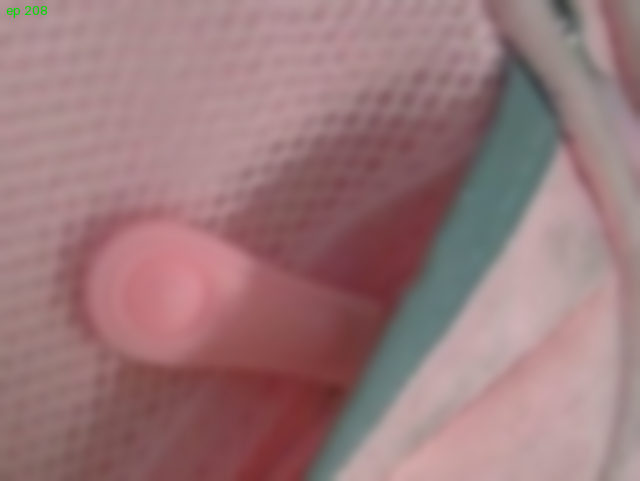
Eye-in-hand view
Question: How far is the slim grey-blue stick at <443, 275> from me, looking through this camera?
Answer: The depth is 10.9 centimeters.

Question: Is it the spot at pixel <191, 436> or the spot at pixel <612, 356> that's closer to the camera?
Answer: the spot at pixel <191, 436>

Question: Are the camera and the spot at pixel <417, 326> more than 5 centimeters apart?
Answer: Yes

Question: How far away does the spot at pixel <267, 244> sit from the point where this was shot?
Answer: It's 10.8 centimeters away.

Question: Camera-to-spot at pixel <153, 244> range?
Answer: Maybe 9.8 centimeters.

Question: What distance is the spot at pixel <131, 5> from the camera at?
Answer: 9.6 centimeters from the camera.

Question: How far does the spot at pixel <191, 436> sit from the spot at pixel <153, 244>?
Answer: roughly 2.3 centimeters

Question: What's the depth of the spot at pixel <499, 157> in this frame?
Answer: Looks like 11.5 centimeters.

